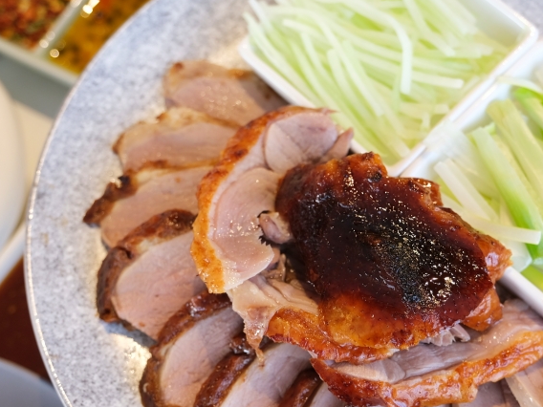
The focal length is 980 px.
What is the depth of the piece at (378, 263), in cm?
38.4
